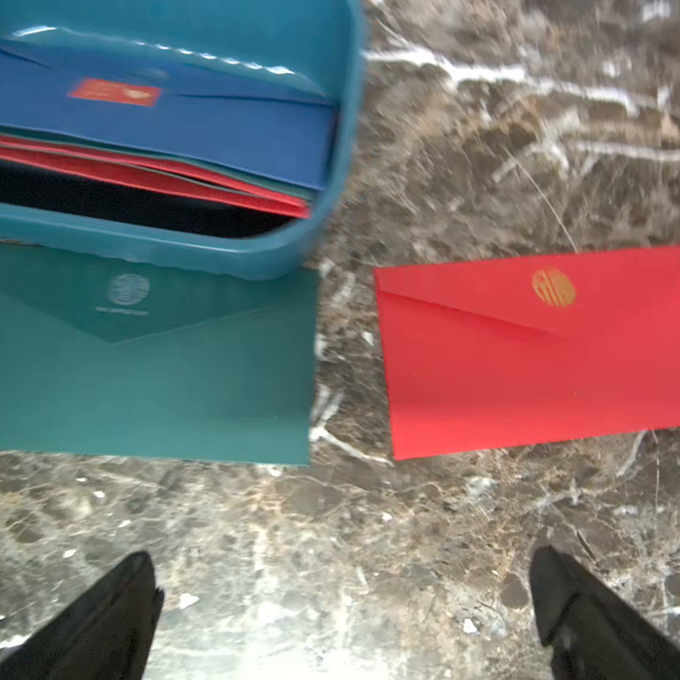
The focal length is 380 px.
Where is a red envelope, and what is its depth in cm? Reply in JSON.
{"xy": [552, 352], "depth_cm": 23.9}
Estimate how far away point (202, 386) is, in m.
0.220
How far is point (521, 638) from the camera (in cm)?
20.6
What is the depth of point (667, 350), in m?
0.244
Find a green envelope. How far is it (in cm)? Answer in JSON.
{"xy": [111, 383], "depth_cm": 21.7}
